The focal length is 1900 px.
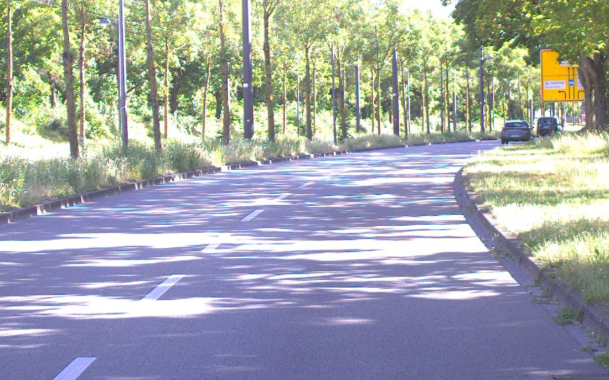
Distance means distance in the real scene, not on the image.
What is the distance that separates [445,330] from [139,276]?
16.1 feet

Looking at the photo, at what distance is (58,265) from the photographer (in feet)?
62.3

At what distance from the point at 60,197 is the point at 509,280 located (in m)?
14.1

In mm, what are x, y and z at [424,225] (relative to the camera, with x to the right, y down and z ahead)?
(1618, 477, 25464)

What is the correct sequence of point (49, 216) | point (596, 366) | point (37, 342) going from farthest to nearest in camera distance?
point (49, 216) > point (37, 342) > point (596, 366)

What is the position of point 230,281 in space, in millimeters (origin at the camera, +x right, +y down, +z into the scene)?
(-668, 813, 17070)

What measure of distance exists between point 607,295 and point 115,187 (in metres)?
21.8

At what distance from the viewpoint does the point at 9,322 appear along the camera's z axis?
1380 centimetres

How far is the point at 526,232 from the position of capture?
2138cm

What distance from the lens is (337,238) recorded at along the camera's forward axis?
900 inches

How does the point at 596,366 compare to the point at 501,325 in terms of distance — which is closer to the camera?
the point at 596,366

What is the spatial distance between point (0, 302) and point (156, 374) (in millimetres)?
4327

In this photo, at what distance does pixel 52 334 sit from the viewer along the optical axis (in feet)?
42.9

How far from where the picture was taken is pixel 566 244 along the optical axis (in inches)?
735

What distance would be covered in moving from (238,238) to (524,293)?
7.28 m

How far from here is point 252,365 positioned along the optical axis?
1150cm

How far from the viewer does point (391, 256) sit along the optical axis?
2007 centimetres

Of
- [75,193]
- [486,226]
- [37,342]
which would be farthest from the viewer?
[75,193]

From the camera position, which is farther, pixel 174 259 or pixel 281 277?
pixel 174 259

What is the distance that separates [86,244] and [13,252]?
1073 millimetres

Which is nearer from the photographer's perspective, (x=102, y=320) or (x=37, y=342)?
(x=37, y=342)

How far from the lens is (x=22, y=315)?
47.3ft

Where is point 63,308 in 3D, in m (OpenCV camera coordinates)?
(-1.88, 0.92, 14.86)
